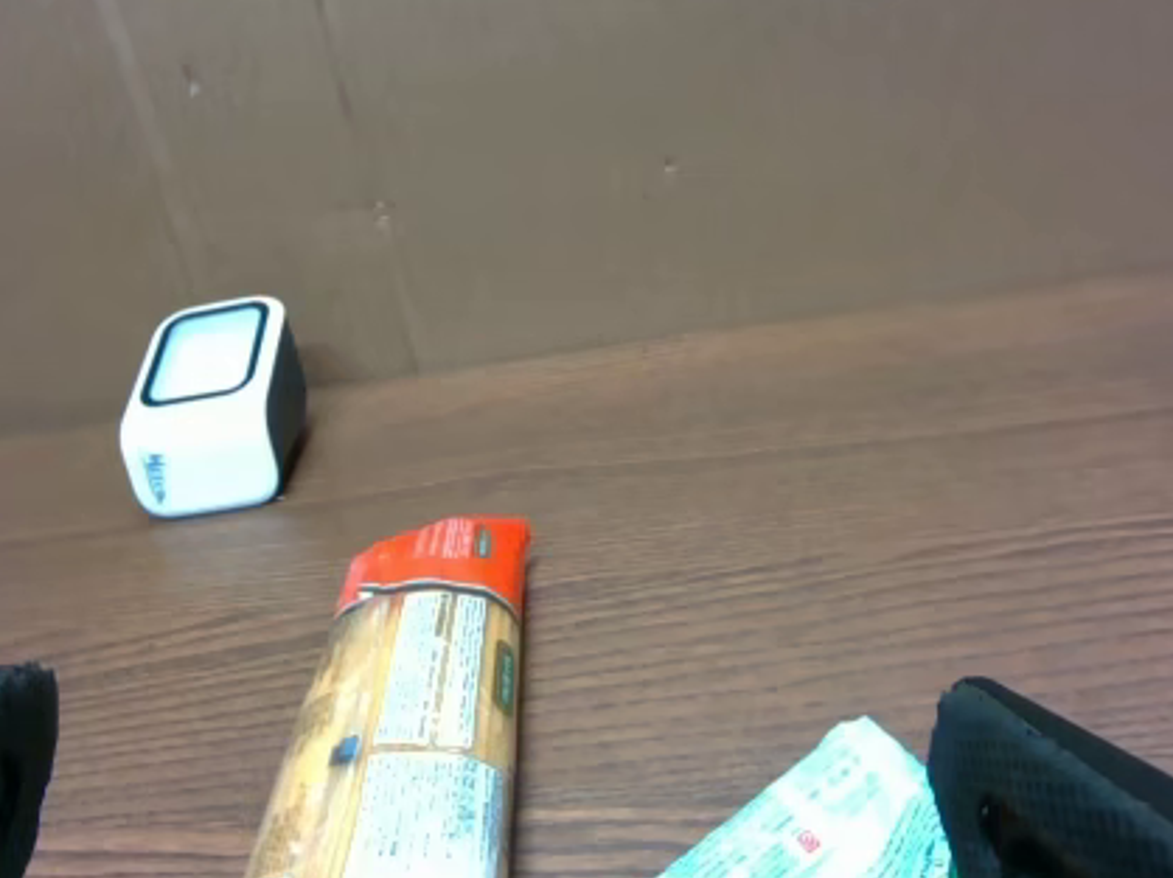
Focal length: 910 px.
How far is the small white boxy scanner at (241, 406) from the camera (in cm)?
53.0
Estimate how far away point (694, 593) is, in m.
0.383
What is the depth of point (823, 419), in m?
0.484
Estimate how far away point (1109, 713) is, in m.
0.289
